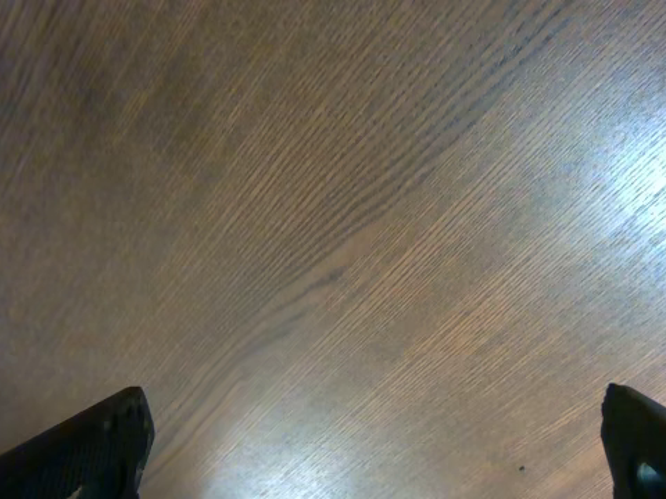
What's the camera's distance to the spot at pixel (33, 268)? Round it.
0.28 m

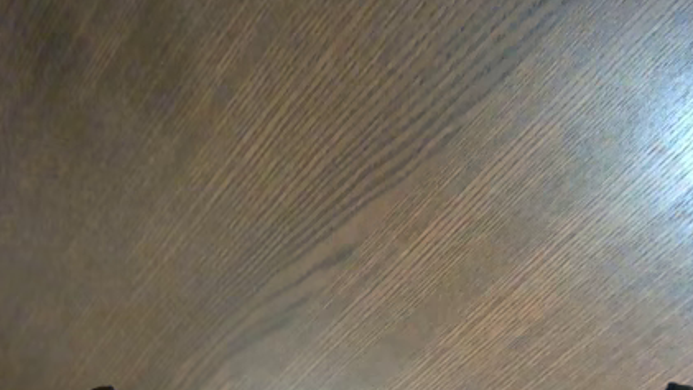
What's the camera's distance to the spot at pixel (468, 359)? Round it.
0.28 m

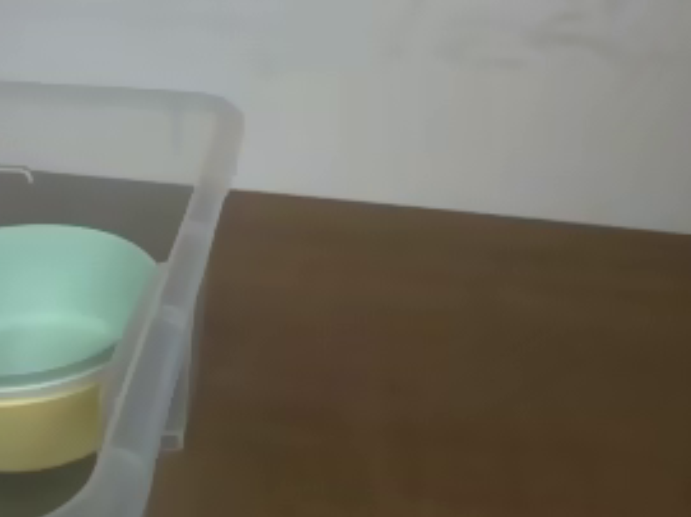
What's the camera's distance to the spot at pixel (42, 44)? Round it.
0.59 m

